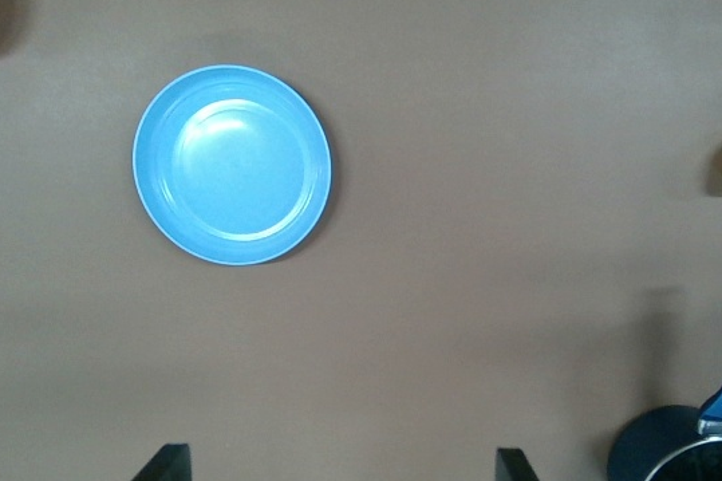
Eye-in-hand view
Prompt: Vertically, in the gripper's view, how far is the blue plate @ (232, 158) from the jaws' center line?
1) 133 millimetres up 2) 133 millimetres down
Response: 1

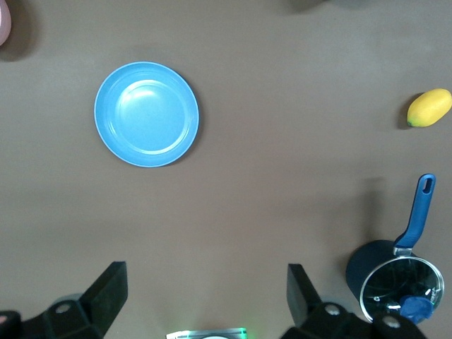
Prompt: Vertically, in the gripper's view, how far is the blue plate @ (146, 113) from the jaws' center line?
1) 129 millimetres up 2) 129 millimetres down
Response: 1

